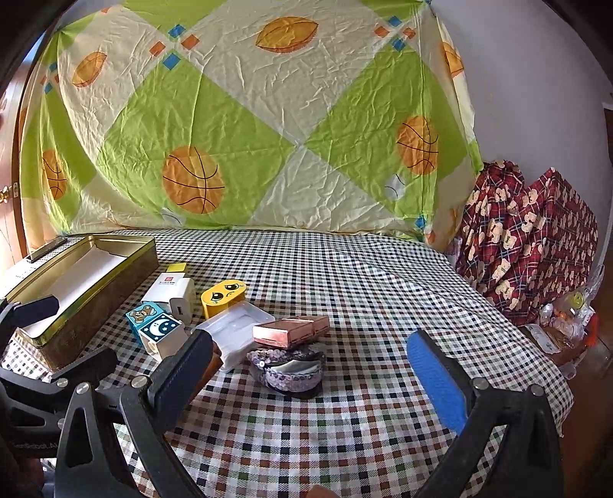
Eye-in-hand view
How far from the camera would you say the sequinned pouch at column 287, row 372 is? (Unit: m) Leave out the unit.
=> 0.165
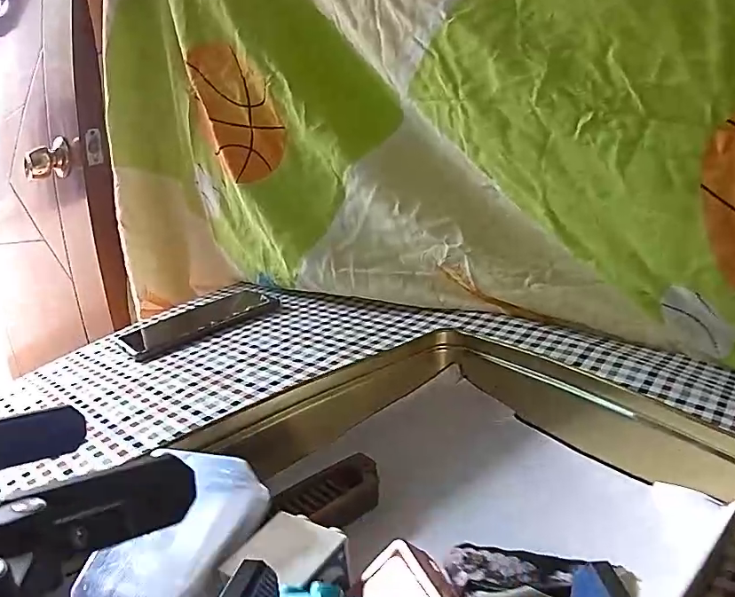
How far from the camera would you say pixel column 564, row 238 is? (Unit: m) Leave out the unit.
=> 0.399
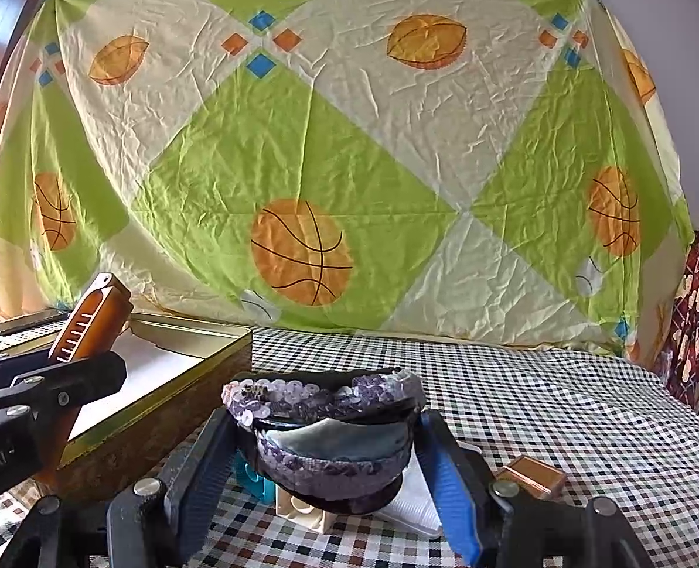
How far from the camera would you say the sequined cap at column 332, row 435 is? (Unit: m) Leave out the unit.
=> 0.090
